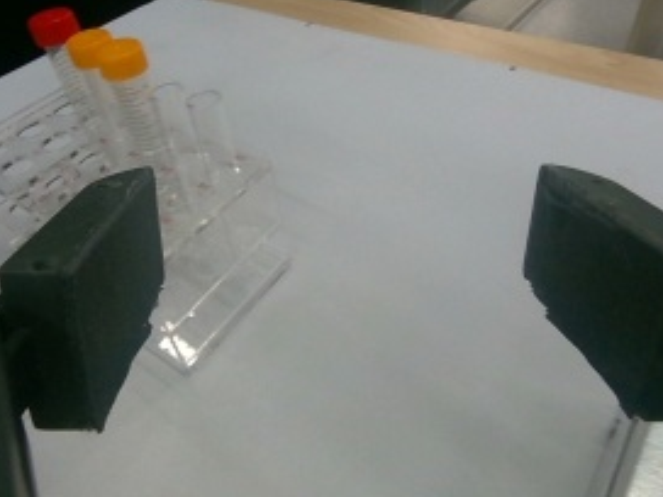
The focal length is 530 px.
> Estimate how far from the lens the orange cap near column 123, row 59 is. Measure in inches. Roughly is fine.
about 9 inches
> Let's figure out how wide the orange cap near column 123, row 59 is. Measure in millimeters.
about 20 millimeters
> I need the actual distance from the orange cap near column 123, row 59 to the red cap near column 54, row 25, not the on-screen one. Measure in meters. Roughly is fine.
about 0.05 meters
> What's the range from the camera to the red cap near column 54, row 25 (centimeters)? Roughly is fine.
about 25 centimeters
